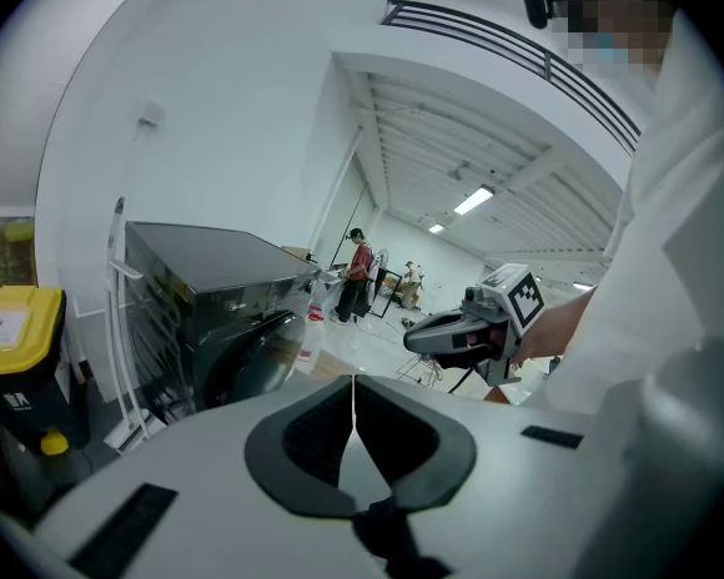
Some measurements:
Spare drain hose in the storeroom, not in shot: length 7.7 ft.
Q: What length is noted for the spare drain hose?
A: 7.7 ft
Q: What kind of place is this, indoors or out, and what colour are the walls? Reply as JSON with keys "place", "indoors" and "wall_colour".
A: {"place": "large workshop or warehouse-style room", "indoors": true, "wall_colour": "white"}
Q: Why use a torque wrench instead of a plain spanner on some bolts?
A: It lets you tighten a bolt to a set torque, so it's neither too loose nor overtightened.
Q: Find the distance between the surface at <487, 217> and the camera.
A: 11 ft
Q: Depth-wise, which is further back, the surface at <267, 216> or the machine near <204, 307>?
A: the surface at <267, 216>
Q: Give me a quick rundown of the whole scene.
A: A gripper with dark jaws is in the foreground, and someone in a white top at the right holds a handheld device with a black-and-white square marker on it. On the left are a dark, glossy front-loading appliance and a bin with a yellow lid. Other people are standing further back in the bright room.
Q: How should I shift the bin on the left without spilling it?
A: Keep the lid shut and the bin upright, and move it slowly by its body rather than pulling on the lid.
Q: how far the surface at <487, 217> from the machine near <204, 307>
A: 15 ft
